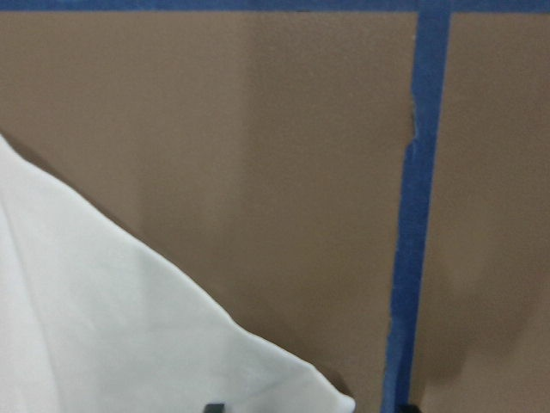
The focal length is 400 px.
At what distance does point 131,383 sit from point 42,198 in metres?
0.08

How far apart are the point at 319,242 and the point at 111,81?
0.305 feet

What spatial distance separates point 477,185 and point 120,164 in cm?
12.5

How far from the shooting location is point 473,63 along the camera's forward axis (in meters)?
0.13

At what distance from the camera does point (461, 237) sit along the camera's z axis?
138 mm

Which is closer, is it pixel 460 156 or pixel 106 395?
pixel 460 156

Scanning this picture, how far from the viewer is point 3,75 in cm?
14.3

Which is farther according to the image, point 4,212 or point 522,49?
point 4,212

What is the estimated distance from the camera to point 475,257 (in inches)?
5.44

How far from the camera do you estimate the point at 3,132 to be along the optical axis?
0.15 meters

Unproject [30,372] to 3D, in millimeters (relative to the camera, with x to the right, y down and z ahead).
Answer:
(-100, 68, 161)

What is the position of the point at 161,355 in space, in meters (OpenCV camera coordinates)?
(-0.044, 0.058, 0.154)

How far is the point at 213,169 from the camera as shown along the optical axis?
5.58 inches

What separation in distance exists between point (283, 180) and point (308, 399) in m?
0.08

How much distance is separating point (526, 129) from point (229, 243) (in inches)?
4.24

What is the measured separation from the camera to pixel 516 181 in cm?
13.2

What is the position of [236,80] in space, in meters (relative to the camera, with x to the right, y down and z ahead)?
(-0.013, -0.042, 0.135)

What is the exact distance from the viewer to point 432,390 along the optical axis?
149mm

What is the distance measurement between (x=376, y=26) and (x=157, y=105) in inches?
3.08

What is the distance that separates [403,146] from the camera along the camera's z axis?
134 mm
